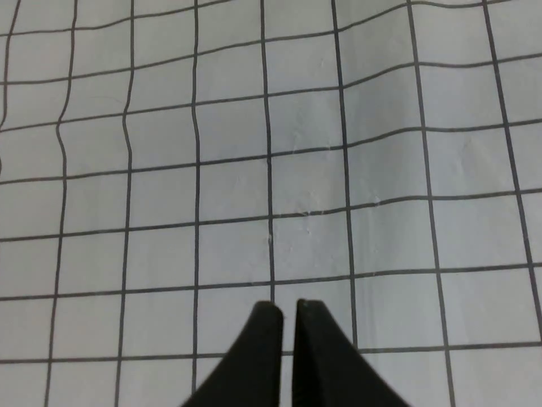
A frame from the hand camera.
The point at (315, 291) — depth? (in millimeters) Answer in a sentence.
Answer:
The point at (315, 291) has a depth from the camera of 292 millimeters.
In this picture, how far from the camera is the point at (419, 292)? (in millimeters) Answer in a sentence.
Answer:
The range from the camera to the point at (419, 292) is 276 millimeters.
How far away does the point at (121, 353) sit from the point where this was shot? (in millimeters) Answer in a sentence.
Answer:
The distance from the camera to the point at (121, 353) is 311 millimeters.
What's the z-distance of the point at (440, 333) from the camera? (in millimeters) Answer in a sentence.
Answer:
The camera sees the point at (440, 333) at a depth of 270 millimeters.
